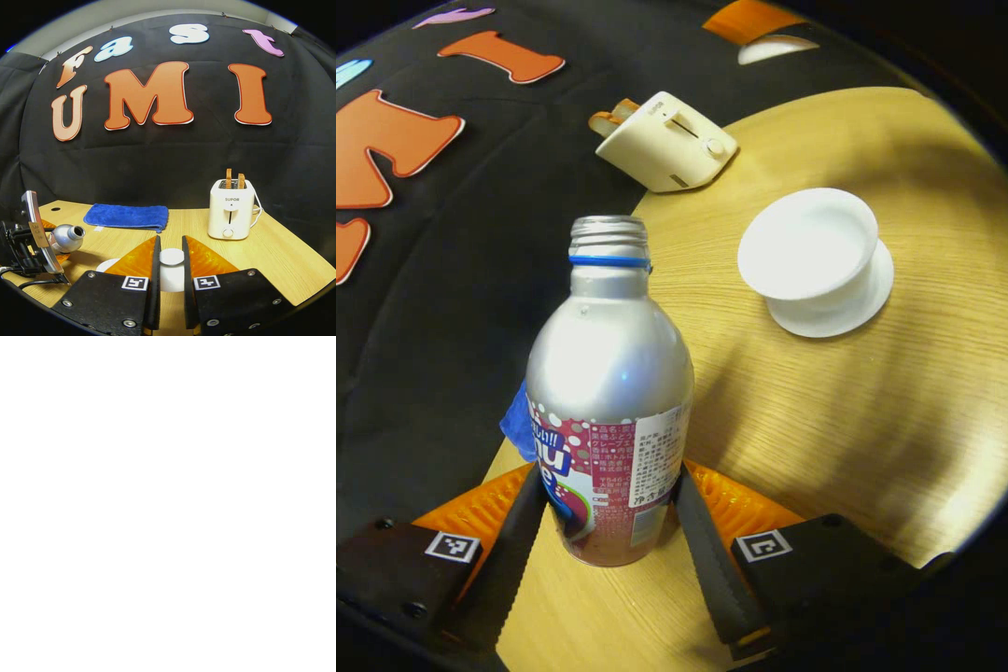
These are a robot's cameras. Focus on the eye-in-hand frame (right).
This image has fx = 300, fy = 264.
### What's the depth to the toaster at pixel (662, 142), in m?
About 0.312 metres.

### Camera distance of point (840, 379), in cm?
About 14.2 centimetres.

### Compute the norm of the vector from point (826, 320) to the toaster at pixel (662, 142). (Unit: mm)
About 328 millimetres.

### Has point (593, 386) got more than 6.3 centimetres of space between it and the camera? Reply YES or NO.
YES.

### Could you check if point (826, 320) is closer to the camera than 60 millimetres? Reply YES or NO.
NO.

